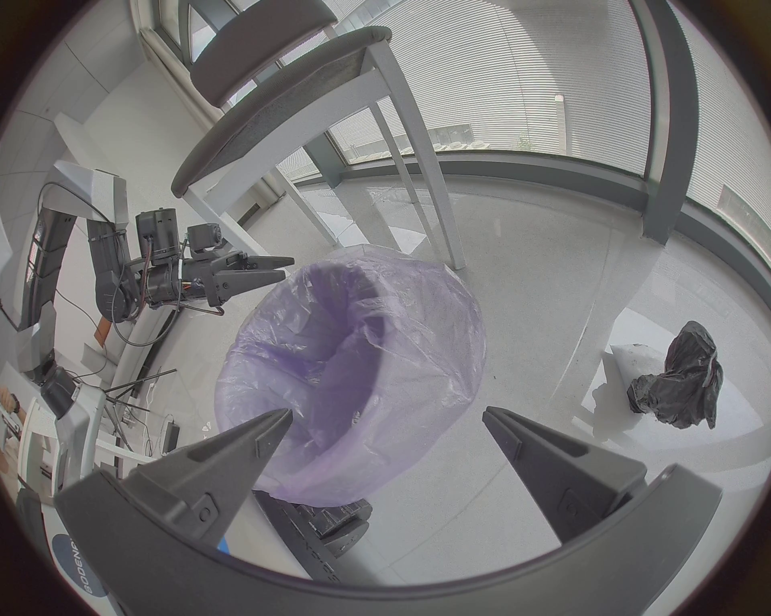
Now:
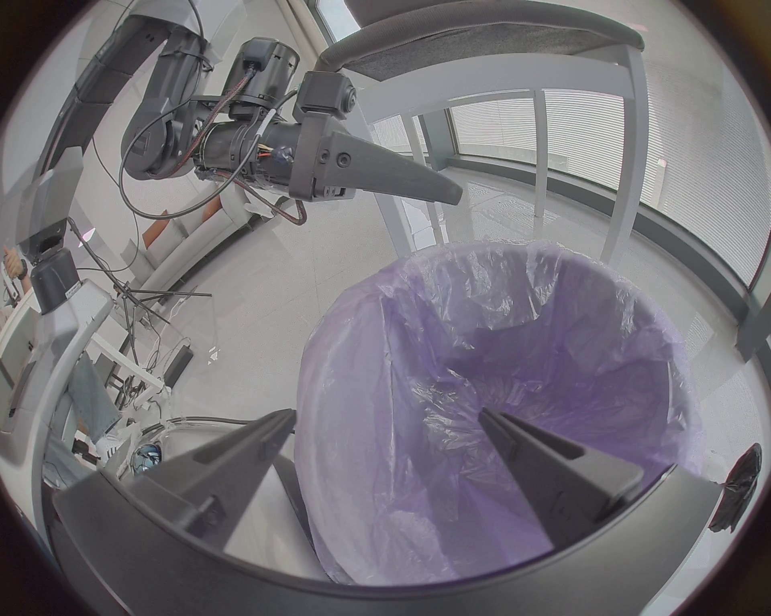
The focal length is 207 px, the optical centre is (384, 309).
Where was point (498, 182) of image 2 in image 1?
[382, 181]
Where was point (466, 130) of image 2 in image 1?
[346, 143]
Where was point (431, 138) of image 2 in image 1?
[318, 160]
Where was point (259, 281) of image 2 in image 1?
[212, 342]
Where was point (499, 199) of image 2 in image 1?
[382, 198]
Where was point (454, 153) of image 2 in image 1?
[344, 166]
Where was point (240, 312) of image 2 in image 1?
[205, 375]
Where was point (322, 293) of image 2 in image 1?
hidden
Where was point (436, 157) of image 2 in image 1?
[329, 175]
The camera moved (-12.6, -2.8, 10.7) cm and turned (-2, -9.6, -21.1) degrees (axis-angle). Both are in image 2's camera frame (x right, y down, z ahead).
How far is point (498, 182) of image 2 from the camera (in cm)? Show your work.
Same point in image 1: (382, 181)
Lens distortion: too large to triangulate
Depth by eye ≈ 70.9 cm
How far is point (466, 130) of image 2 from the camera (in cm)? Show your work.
Same point in image 1: (346, 143)
Lens distortion: too large to triangulate
Depth by eye ≈ 82.6 cm
